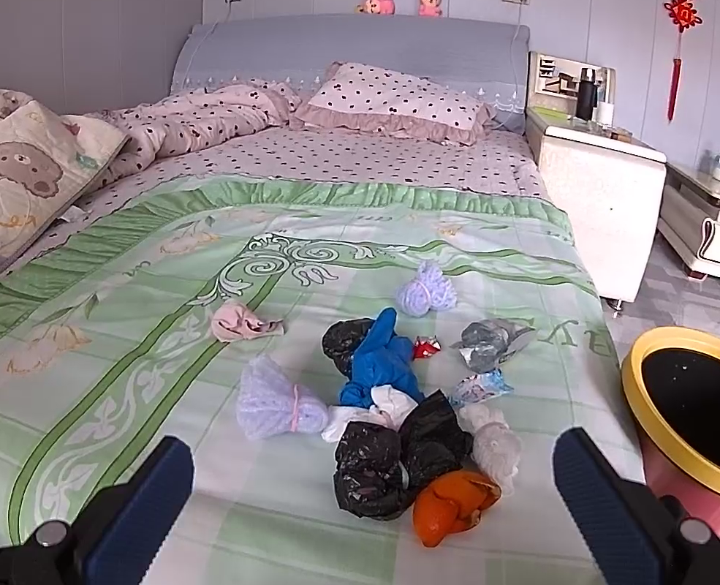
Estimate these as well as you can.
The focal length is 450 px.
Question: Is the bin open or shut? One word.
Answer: Open

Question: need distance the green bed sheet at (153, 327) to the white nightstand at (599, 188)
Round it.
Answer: Measured in 3D, the distance from the green bed sheet at (153, 327) to the white nightstand at (599, 188) is 138 cm.

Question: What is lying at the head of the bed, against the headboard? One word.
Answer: Pillow

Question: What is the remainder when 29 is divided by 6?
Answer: The remainder is 5

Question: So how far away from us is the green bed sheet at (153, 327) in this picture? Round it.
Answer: The camera's distance to the green bed sheet at (153, 327) comes out to 51 cm.

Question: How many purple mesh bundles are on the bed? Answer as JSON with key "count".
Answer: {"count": 2}

